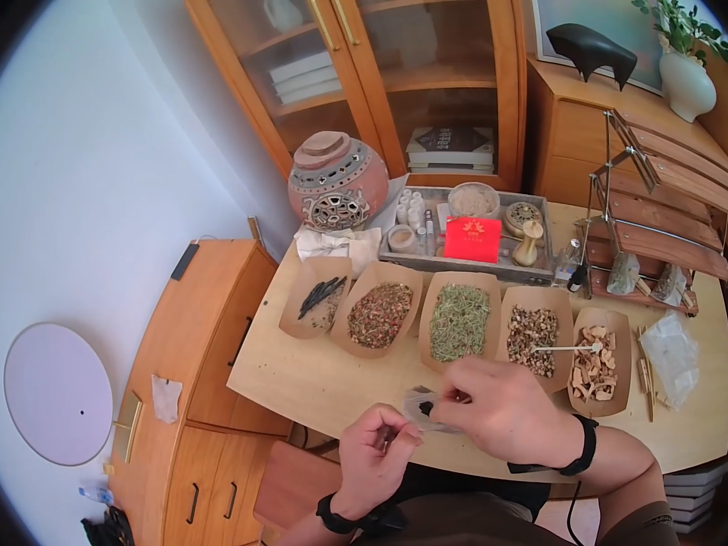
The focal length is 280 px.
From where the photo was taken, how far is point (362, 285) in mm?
497

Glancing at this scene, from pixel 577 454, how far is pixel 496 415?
0.113 m

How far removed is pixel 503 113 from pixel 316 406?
741 millimetres

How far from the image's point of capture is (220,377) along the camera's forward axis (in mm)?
713

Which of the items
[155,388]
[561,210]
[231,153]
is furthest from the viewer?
[231,153]

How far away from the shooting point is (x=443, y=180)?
787 millimetres

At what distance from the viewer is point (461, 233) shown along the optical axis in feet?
1.491

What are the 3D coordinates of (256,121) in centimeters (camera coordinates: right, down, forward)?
(-34.1, -47.6, 74.1)

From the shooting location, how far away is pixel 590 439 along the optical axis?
0.168m

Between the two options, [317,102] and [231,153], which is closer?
[317,102]

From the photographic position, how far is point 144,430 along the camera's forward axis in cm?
58.4

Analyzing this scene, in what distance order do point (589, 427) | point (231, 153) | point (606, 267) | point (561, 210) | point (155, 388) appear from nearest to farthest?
point (589, 427) → point (606, 267) → point (561, 210) → point (155, 388) → point (231, 153)

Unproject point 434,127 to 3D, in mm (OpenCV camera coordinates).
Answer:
(236, -496, 842)

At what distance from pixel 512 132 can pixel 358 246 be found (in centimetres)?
48.2

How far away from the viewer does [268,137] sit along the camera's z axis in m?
0.788

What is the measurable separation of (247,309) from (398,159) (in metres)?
0.639

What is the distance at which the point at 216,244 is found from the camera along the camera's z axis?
904 mm

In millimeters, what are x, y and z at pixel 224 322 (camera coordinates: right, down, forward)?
(-401, 138, 723)

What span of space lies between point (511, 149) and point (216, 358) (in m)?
0.985

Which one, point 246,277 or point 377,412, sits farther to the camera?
point 246,277

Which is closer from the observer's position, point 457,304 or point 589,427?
point 589,427

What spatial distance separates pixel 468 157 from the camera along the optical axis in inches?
28.89

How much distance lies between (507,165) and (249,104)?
0.771 metres
